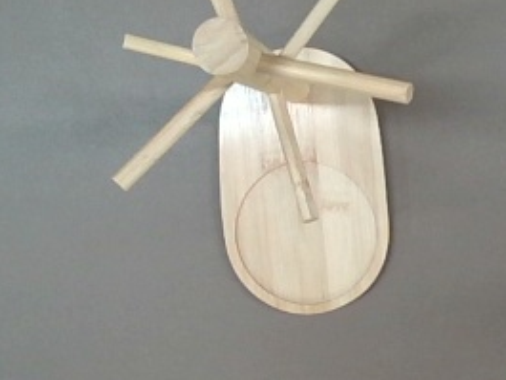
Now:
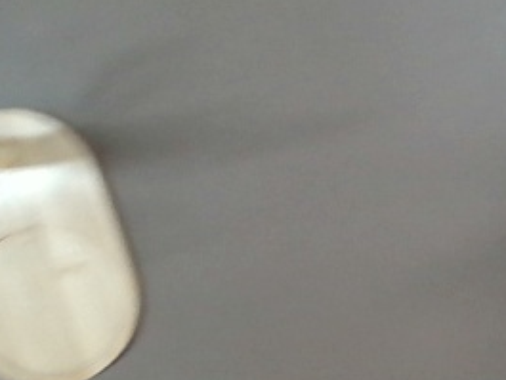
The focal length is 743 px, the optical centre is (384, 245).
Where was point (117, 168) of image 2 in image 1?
[393, 121]
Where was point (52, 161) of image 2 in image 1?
[338, 102]
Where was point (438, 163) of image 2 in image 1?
out of view
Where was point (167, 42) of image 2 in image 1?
[465, 10]
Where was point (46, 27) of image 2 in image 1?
out of view
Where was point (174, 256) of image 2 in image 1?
[427, 213]
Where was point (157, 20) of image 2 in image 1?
out of view
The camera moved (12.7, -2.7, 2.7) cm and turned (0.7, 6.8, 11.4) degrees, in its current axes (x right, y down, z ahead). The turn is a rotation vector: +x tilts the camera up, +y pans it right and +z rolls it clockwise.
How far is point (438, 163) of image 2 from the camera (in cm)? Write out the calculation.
In image 1: out of view, so can't triangulate
Depth ≈ 61.9 cm
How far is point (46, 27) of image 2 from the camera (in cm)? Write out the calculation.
In image 1: out of view, so can't triangulate
Depth ≈ 56.1 cm
